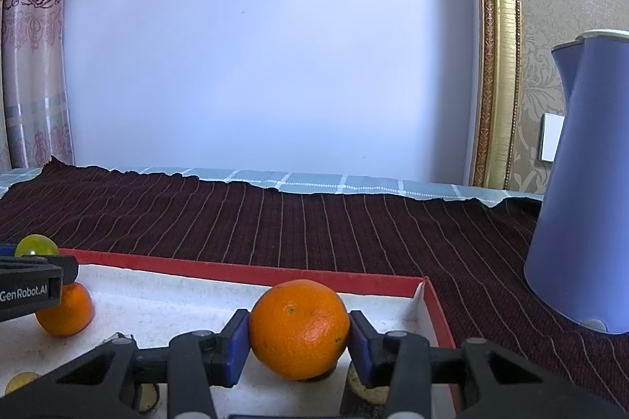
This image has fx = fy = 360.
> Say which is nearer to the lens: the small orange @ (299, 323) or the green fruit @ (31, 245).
small orange
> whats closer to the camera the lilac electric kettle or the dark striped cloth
lilac electric kettle
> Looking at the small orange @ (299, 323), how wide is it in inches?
1.4
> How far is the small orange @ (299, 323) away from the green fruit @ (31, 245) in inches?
7.0
